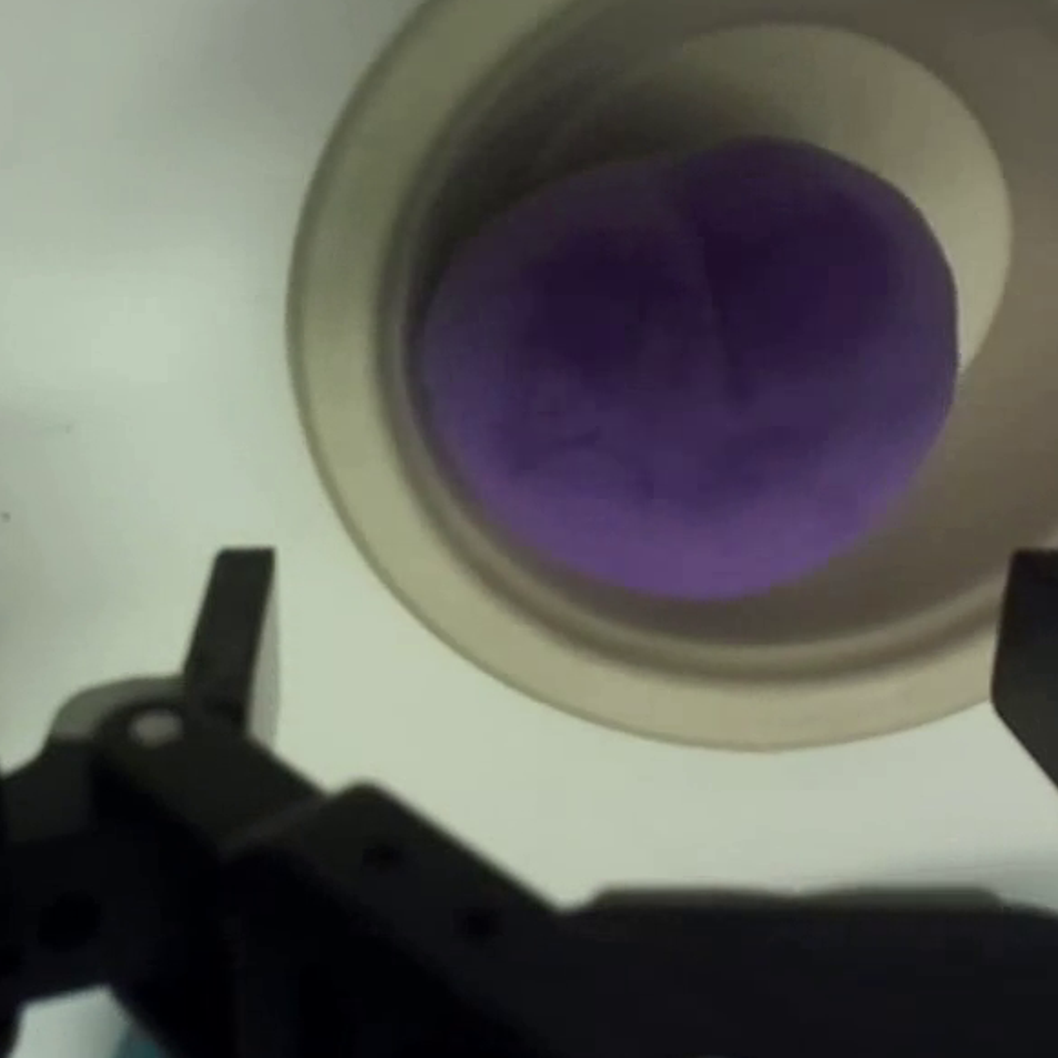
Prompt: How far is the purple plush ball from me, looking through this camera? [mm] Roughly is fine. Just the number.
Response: 174

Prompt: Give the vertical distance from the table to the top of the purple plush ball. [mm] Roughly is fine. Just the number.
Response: 81

